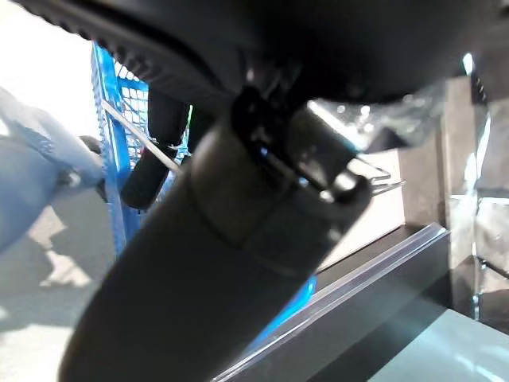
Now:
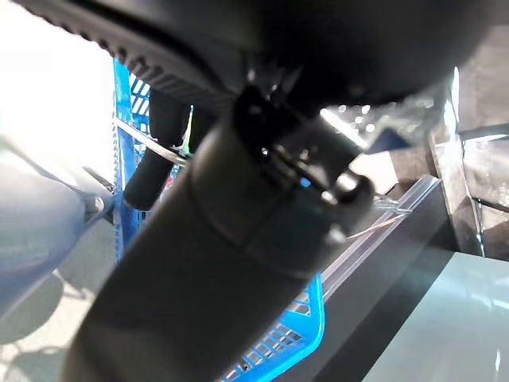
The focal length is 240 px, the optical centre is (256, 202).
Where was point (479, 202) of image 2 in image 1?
[483, 263]
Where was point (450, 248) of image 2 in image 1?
[443, 303]
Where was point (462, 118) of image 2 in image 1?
[483, 175]
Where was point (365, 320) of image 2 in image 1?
[339, 357]
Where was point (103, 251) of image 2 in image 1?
[93, 226]
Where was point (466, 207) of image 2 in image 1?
[469, 265]
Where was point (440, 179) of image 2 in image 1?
[448, 231]
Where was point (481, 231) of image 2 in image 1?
[479, 294]
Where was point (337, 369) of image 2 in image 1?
out of view
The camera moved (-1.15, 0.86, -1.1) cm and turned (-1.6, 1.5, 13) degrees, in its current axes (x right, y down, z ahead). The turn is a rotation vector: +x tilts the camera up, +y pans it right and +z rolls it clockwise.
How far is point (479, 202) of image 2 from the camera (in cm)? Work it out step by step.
In image 1: (483, 263)
Lens distortion: small
Corrected for the turn = (483, 263) rotated by (1.6, -1.5, -13) degrees = (477, 204)
Shift in x = 477 - 479 = -2 px, too small to triangulate
Depth ≈ 90.2 cm
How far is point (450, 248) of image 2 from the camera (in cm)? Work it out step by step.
In image 1: (443, 303)
Lens distortion: small
Corrected for the turn = (443, 303) rotated by (1.6, -1.5, -13) degrees = (448, 251)
Shift in y = 251 - 248 = 3 px, too small to triangulate
Depth ≈ 85.2 cm
